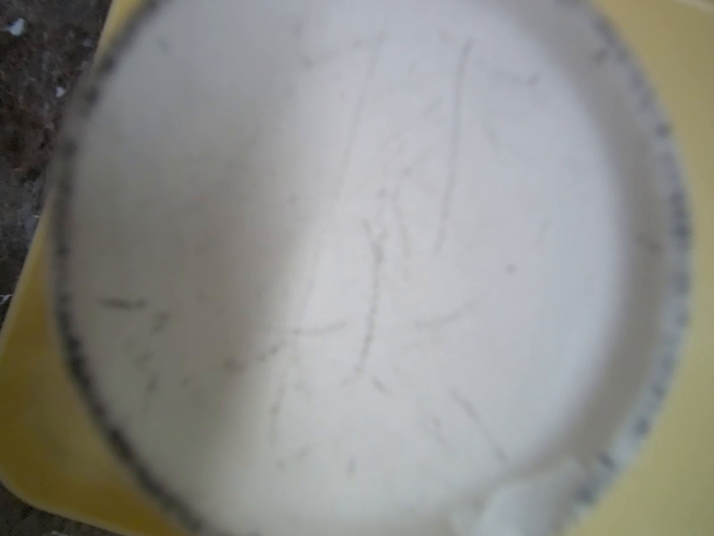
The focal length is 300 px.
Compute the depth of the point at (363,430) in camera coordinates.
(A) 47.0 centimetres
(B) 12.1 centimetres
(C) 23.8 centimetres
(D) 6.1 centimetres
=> (B) 12.1 centimetres
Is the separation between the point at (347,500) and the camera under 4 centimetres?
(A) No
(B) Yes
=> (A) No
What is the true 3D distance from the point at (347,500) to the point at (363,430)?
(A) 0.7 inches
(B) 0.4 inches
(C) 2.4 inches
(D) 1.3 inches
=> (C) 2.4 inches
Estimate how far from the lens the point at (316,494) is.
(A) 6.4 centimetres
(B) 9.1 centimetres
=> (A) 6.4 centimetres
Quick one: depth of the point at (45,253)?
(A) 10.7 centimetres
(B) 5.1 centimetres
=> (A) 10.7 centimetres
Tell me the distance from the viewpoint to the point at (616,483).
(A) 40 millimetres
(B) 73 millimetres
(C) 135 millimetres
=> (C) 135 millimetres
